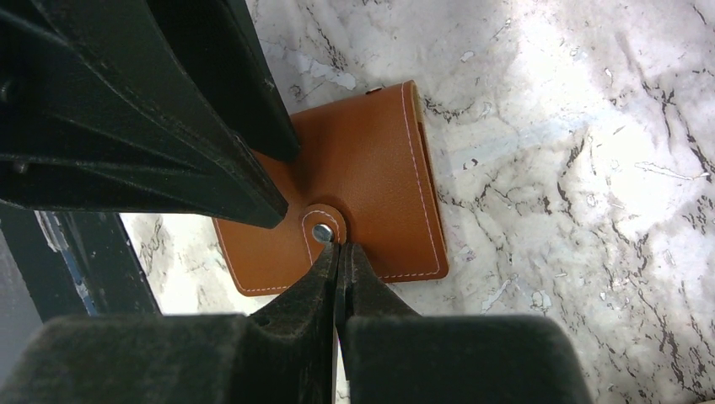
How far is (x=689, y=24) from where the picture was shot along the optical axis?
0.111 meters

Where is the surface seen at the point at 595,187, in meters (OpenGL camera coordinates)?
(0.084, 0.006, -0.129)

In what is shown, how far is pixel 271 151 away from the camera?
0.147 meters

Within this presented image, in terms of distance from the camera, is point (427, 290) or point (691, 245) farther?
point (427, 290)

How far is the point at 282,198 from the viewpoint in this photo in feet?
0.416

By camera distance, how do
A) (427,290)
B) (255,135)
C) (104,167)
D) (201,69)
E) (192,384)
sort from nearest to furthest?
(192,384) < (104,167) < (201,69) < (255,135) < (427,290)

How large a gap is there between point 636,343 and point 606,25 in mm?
114

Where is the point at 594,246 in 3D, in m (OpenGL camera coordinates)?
(0.086, -0.015, -0.133)

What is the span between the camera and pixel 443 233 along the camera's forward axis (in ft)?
0.477

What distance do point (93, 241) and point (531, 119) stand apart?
268mm

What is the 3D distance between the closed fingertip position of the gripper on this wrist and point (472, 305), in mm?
60

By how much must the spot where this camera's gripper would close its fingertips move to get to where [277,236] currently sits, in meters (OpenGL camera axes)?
(-0.030, 0.004, -0.013)

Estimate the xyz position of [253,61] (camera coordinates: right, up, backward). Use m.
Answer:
(-0.034, 0.045, -0.115)

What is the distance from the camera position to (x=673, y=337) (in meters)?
0.130

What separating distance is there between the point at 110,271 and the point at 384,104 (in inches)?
8.66

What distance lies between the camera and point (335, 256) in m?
0.127

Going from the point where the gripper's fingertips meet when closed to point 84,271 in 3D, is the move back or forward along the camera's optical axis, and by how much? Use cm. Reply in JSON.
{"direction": "forward", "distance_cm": 10.0}

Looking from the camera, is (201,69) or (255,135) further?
(255,135)

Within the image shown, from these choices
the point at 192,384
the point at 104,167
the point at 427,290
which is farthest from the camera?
the point at 427,290

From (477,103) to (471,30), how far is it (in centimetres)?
2.6

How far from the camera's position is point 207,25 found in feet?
0.347

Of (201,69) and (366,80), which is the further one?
(366,80)

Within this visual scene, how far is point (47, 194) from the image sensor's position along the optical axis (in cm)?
9.8

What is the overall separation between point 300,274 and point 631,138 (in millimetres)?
136

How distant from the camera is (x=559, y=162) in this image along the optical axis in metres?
0.132

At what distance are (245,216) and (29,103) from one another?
6.3cm

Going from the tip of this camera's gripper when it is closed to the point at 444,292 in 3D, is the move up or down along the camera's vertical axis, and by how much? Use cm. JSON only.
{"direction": "down", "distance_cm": 2.0}
